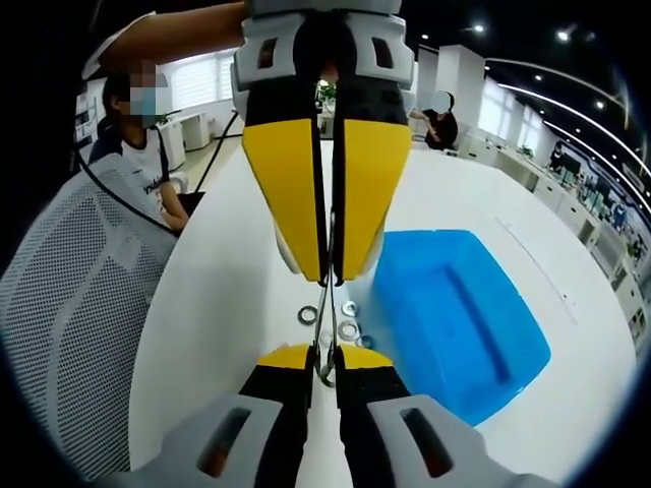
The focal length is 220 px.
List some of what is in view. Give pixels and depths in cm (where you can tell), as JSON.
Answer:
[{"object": "mesh chair", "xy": [72, 304]}, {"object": "blue container", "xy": [459, 315], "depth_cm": 17.9}]

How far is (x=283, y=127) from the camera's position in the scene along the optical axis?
5.3 cm

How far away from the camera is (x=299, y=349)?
9.6 cm

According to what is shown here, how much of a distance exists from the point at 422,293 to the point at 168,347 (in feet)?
0.807

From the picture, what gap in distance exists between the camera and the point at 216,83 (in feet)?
9.338

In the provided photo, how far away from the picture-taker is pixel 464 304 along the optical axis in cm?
18.9

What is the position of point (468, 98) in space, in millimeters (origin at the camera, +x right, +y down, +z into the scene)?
(2768, -2975, 2766)

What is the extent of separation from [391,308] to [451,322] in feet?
0.225

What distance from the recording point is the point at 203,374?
0.124 m

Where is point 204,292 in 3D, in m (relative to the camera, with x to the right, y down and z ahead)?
(-0.121, 0.043, 0.184)

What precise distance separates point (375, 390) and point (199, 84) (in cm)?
497.9

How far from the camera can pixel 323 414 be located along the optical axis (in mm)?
116

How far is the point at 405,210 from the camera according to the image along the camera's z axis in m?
0.325

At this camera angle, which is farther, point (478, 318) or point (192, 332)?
point (478, 318)

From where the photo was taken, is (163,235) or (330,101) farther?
(330,101)

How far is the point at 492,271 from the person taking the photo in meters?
0.167

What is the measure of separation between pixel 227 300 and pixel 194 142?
14.098 ft

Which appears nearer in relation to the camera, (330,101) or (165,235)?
(165,235)
